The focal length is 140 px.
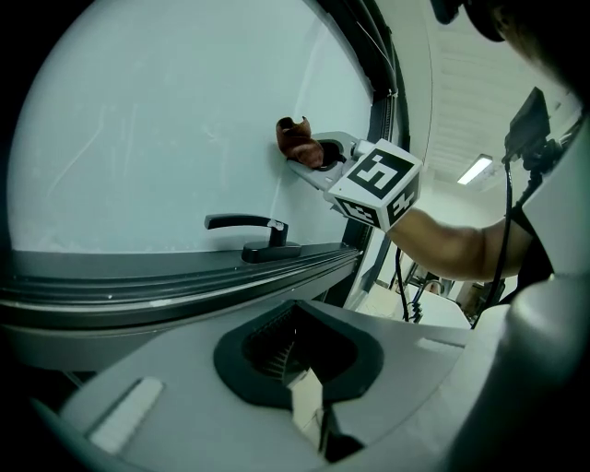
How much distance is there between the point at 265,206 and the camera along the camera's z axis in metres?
0.241

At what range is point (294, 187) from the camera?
0.910ft

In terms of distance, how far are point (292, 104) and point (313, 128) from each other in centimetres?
7.4

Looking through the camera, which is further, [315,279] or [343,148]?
[315,279]

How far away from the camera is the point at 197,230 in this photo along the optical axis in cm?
16.9

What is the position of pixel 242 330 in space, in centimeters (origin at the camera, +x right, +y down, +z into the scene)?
(-2.8, 5.2, 6.4)

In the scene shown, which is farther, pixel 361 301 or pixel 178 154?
pixel 361 301

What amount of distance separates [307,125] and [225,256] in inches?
8.75

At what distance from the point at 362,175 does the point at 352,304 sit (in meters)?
1.923

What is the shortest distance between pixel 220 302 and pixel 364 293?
2.417 metres

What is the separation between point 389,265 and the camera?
2683 mm

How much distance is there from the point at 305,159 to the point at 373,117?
576 mm

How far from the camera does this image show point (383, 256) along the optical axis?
2.094 metres

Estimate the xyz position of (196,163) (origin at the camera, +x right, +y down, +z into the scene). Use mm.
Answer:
(-122, -89, 143)

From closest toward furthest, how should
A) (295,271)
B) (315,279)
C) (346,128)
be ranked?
(295,271) → (315,279) → (346,128)

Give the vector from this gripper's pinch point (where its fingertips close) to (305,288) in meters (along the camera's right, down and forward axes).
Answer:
(0.016, 0.060, 0.173)

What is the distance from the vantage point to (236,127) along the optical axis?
0.160 meters

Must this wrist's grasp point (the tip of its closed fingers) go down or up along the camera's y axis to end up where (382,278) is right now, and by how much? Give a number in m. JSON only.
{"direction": "down", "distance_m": 0.947}

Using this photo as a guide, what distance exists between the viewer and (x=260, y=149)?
0.651ft

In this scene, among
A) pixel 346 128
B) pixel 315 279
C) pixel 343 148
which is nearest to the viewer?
pixel 343 148

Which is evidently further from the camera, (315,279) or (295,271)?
(315,279)

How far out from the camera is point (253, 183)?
21.0 centimetres

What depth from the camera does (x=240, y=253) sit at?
0.685 feet

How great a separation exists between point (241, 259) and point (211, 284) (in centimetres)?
6.3

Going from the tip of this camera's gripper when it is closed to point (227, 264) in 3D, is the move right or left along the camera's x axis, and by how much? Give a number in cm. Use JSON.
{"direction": "left", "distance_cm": 9.6}

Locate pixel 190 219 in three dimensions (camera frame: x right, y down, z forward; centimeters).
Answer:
(-13.7, -1.9, 15.8)

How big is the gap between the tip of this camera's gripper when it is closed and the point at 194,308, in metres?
0.110
